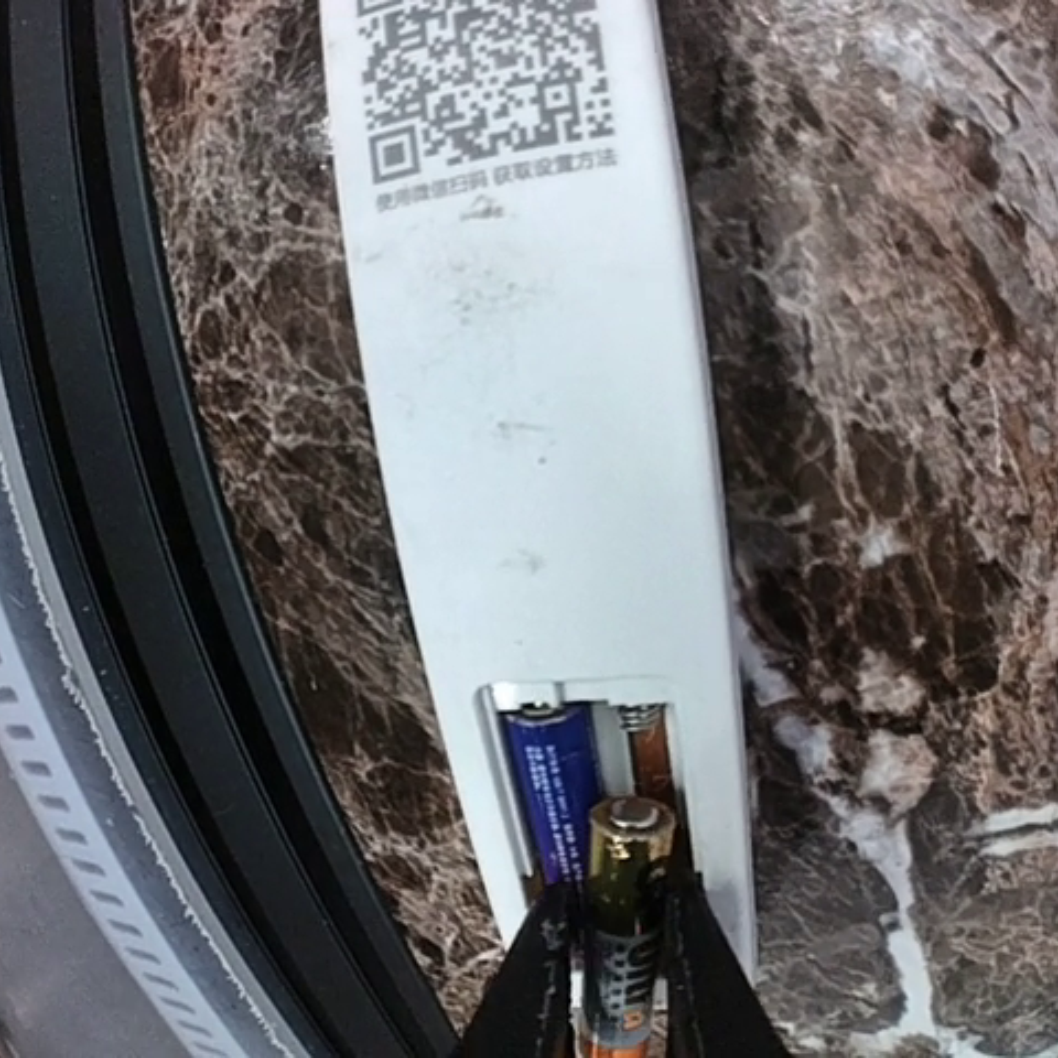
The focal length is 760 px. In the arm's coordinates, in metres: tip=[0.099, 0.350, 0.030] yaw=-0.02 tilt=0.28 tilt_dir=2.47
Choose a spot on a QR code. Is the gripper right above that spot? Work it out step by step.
QR code: at (472, 82)
Where the gripper would land: (646, 832)
Offset right in the picture ~ -0.013 m
Offset up in the picture ~ 0.101 m
Picture right, in the arm's axes = (cos(yaw), sin(yaw)) = (cos(-0.02), sin(-0.02)) = (1.000, -0.020)
Picture up, in the arm's axes = (-sin(yaw), cos(yaw)) = (0.020, 1.000)
Move = offset right * picture right + offset up * picture up = -0.013 * (1.000, -0.020) + 0.101 * (0.020, 1.000) = (-0.011, 0.101) m
New position = tip + move = (0.099, 0.350) + (-0.011, 0.101) = (0.088, 0.451) m
Distance to move = sqrt((-0.011)**2 + 0.101**2) = 0.102 m
Lined up (within 0.02 m)? 0.102 >= 0.02, so no
